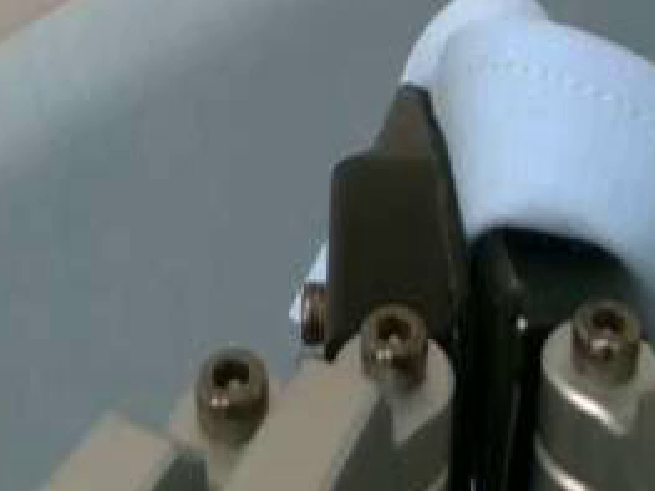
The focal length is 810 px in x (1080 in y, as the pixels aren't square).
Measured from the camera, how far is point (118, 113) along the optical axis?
1.797 feet

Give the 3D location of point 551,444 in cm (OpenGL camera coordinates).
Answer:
(2.8, -1.8, -10.2)

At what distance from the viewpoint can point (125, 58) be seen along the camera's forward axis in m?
0.550

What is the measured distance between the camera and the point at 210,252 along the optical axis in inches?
23.51

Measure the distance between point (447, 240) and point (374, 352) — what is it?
0.90 inches

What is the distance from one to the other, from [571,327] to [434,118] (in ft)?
0.148

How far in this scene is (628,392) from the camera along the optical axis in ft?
0.313

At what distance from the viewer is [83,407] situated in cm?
58.5

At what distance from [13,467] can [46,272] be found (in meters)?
0.106

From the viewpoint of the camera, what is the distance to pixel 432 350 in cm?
10.2

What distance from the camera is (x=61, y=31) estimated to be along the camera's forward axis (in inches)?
22.19

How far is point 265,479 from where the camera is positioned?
0.256ft

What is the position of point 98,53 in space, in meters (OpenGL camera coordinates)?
(-0.155, 0.098, -0.549)

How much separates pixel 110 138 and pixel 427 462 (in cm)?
48.2

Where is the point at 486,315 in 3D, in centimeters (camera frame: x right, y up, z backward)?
(2.1, -0.7, -10.8)

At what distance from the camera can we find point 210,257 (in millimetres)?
598
